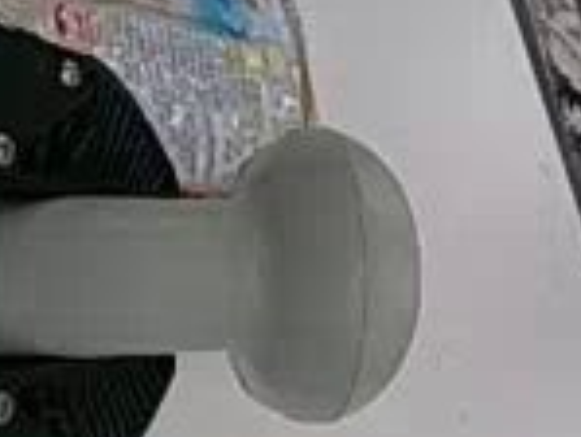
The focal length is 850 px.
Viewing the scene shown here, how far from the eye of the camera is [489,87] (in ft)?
1.851

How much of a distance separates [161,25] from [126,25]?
14mm

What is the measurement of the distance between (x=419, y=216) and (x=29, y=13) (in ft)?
0.789

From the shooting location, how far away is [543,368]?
494 millimetres

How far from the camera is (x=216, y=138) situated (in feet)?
1.043

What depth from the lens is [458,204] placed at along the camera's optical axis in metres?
0.490

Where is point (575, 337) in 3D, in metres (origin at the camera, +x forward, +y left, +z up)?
(0.534, -0.188, -0.078)

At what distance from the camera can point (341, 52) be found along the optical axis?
46.1cm

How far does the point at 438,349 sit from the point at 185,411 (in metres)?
0.162

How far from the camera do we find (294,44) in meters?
0.363

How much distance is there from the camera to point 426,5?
0.544m

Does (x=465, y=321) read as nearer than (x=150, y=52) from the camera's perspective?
No

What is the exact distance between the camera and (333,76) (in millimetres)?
451

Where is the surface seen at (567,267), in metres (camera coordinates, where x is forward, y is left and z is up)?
(0.557, -0.189, -0.033)
